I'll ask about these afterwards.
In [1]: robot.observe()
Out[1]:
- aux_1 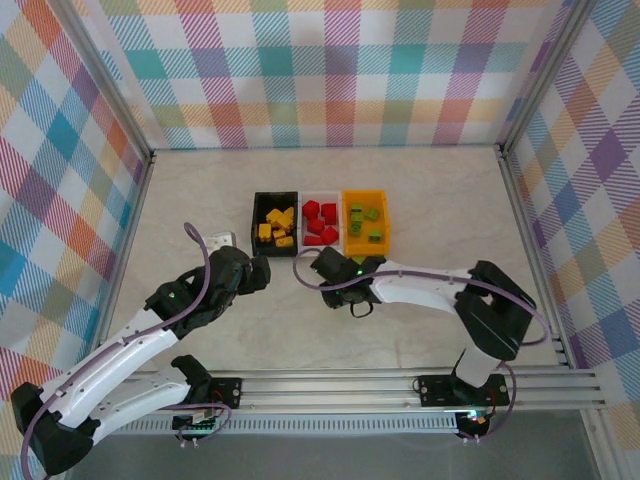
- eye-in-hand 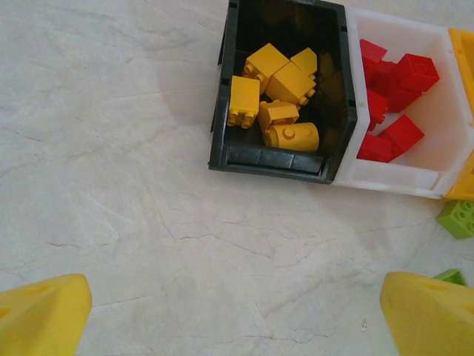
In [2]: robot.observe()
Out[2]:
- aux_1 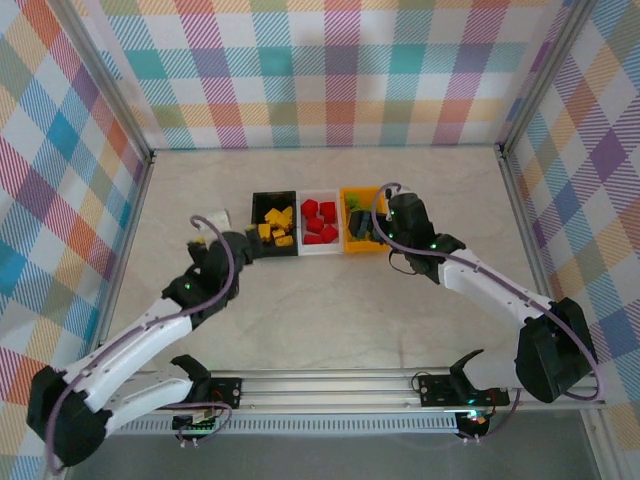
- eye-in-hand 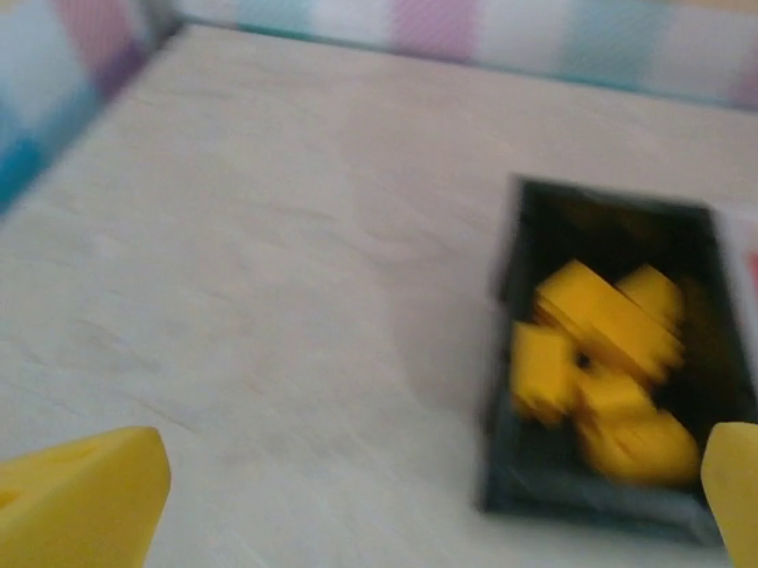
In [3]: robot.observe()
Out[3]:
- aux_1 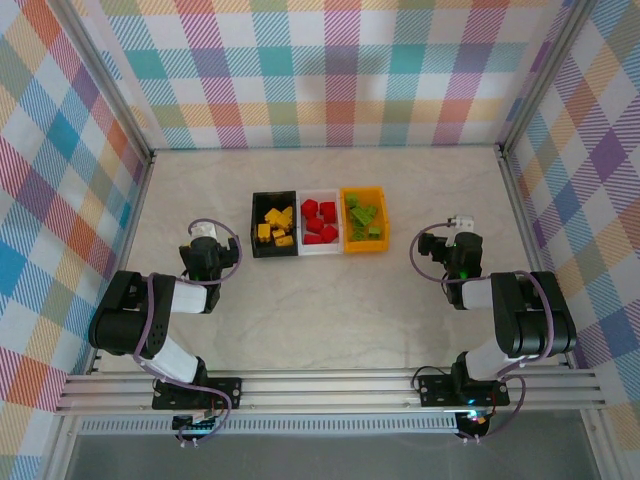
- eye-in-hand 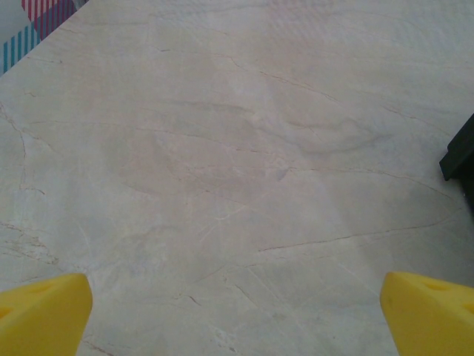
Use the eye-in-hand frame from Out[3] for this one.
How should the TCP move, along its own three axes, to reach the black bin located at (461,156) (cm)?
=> Right: 12.9 centimeters; up: 1.2 centimeters; forward: 8.4 centimeters
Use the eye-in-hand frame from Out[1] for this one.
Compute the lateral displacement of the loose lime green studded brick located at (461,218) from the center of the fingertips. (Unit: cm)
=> Right: 23.6 centimeters
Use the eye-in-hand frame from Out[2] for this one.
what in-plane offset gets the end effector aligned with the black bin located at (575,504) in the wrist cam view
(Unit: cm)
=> Right: 6.7 centimeters; down: 14.2 centimeters
